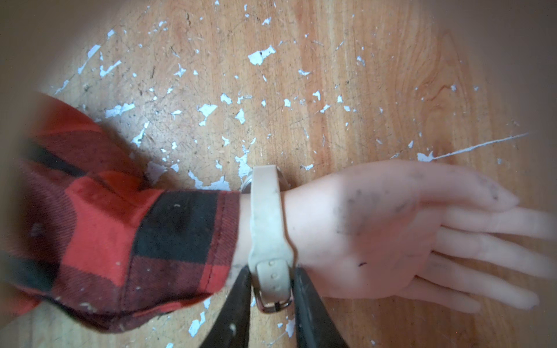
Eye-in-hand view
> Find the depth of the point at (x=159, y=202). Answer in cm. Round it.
10 centimeters.
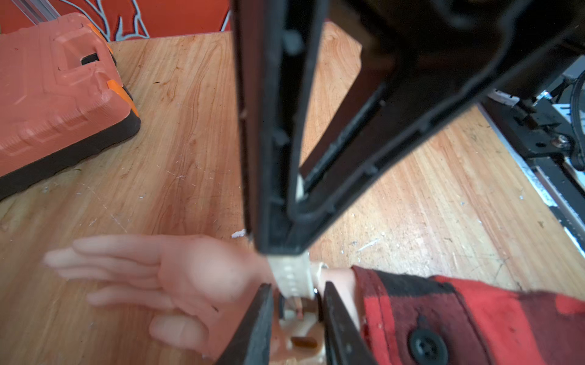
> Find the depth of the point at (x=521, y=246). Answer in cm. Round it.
18 centimeters.
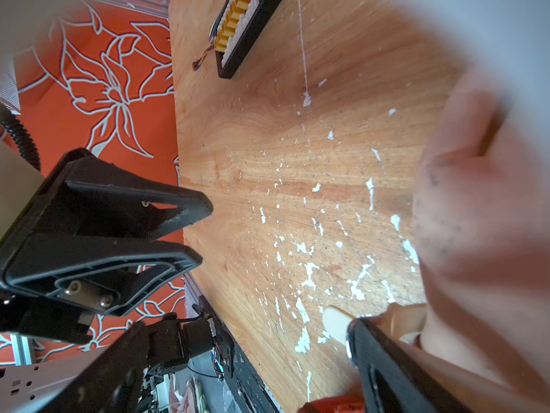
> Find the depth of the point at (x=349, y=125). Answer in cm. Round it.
18 centimeters.
